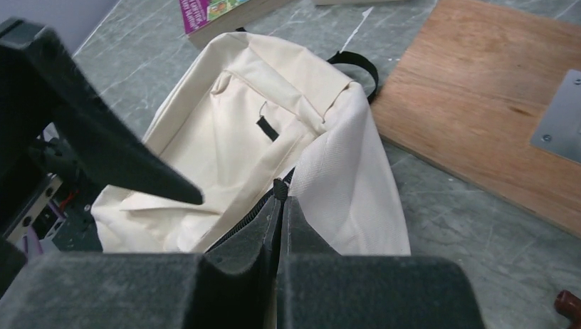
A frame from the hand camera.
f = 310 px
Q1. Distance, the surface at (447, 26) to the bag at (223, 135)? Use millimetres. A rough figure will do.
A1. 315 millimeters.

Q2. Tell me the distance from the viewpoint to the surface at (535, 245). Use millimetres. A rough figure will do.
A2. 299 millimeters.

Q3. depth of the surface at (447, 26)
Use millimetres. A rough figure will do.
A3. 390 millimeters.

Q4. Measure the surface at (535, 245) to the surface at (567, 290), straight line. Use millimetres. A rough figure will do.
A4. 44 millimeters.

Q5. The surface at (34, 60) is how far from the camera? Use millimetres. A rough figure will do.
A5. 140 millimeters.

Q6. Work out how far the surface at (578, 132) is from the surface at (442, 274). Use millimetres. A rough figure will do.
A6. 391 millimeters.

